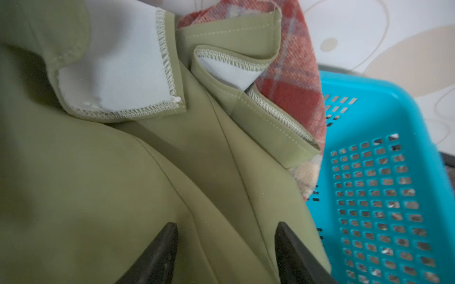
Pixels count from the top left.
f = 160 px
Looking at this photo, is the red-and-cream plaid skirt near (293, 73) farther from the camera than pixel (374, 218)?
No.
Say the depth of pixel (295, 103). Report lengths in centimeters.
13.9 cm.
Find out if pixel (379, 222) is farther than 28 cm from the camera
No.
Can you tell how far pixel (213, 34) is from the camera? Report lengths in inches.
4.8 in.
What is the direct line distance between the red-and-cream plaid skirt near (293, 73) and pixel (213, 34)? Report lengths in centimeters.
7.0 cm.
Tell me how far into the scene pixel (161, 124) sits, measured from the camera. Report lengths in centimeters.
12.1 cm.
